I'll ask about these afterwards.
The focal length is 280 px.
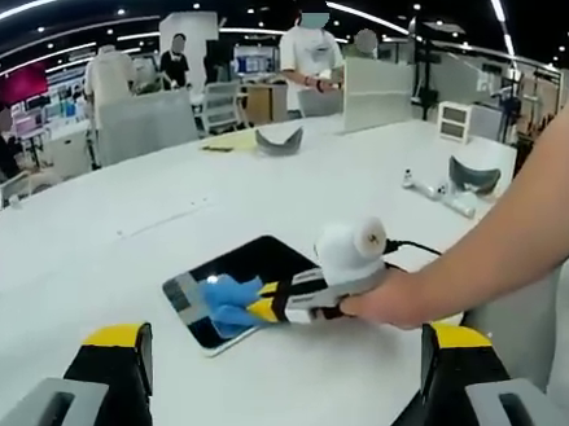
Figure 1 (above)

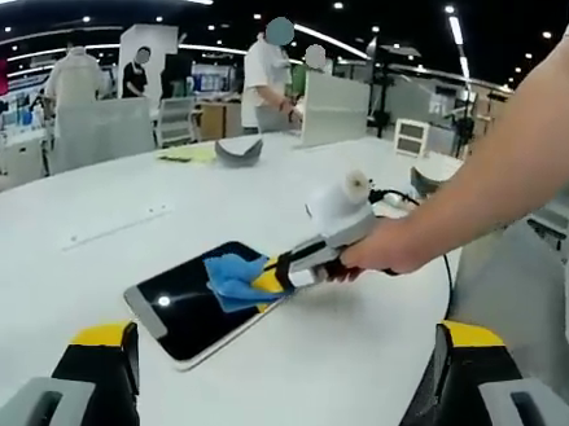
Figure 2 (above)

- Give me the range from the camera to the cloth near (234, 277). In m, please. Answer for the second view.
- Maybe 0.374 m.
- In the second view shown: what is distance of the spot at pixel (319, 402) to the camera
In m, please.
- The spot at pixel (319, 402) sits about 0.232 m away.
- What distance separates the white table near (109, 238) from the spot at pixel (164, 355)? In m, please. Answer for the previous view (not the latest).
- It's about 0.349 m.
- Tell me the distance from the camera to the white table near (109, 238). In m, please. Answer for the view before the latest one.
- That's 0.525 m.
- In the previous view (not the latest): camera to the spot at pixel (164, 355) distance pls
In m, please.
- Around 0.301 m.
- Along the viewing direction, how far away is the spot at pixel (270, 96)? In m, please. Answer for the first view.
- About 4.557 m from the camera.
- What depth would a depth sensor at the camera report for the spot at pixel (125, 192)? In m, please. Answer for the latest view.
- That's 0.676 m.
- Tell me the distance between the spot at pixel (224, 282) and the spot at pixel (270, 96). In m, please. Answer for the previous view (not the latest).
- My estimate is 4.711 m.
